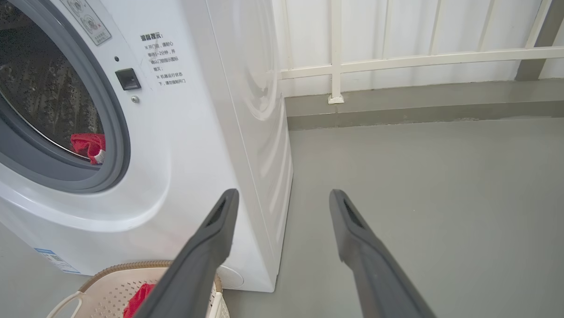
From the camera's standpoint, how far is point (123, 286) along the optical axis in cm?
44.7

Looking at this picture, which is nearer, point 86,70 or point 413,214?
point 86,70

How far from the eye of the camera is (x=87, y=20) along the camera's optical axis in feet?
0.687

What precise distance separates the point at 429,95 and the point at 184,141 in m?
1.057

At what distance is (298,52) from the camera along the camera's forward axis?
38.81 inches

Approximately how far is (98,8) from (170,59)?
0.285 feet

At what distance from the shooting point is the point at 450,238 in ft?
1.697

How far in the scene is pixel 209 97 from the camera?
22.6cm

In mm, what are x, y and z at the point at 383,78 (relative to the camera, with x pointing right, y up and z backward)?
(472, 376, -1068)

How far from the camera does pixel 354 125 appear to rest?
96.8 cm

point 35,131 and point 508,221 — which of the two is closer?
point 35,131

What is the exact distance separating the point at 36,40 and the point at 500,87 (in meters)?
1.512

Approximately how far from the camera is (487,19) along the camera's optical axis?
2.730 ft

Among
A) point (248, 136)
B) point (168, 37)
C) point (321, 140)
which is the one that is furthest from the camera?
point (321, 140)

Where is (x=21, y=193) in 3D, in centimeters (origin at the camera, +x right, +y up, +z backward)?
(-49.2, -6.6, -39.7)

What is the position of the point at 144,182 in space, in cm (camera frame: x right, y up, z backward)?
(-20.7, -3.5, -33.6)

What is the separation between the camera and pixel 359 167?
0.762 metres

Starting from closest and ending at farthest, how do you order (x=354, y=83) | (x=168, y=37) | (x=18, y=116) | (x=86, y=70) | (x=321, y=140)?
(x=168, y=37) < (x=86, y=70) < (x=18, y=116) < (x=321, y=140) < (x=354, y=83)

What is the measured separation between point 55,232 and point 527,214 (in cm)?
104.4

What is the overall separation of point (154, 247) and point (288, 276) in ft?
0.929

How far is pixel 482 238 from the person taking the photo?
1.651 feet

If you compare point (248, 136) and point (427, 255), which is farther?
point (427, 255)

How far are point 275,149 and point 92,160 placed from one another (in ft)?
1.166
